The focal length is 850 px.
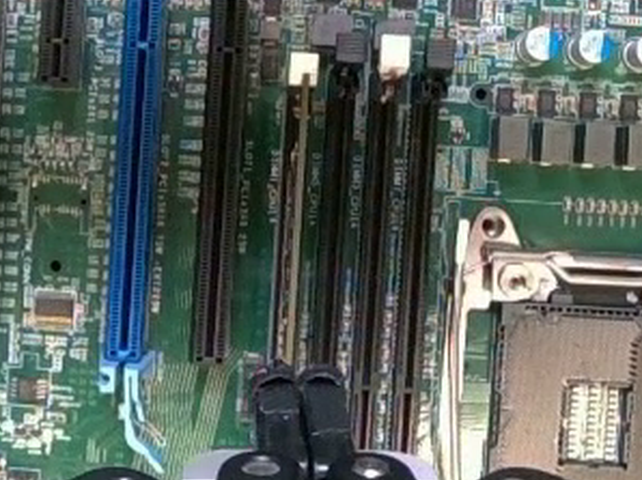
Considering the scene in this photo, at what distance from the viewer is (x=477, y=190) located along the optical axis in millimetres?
214

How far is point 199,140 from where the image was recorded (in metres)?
0.21

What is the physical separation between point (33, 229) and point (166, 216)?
3.4cm

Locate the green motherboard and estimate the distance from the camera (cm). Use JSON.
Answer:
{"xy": [61, 220], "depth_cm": 20.6}

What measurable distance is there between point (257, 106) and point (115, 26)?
0.133 feet

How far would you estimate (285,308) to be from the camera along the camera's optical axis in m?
0.21

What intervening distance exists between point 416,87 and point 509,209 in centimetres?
3.9

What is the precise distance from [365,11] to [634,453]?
127 millimetres

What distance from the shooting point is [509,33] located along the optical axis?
0.21 metres

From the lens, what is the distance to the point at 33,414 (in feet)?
0.69

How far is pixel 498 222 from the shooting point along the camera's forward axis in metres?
0.21

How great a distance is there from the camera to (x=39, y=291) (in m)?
0.21

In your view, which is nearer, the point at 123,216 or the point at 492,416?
the point at 123,216

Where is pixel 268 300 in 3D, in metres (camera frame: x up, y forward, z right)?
(-0.014, 0.211, -0.013)

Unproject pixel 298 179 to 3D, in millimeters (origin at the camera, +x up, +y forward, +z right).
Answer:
(15, 204, -6)

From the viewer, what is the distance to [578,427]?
22.1cm
